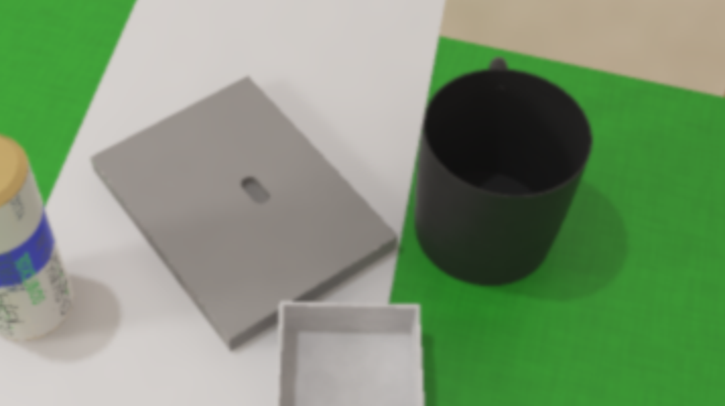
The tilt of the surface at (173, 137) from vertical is 90°.
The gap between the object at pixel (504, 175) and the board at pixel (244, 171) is 1.3 cm.
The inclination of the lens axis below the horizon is 54°.
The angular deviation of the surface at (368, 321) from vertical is 2°.
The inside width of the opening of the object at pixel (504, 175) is 9.2 cm.
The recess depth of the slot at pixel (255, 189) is 0.7 cm.
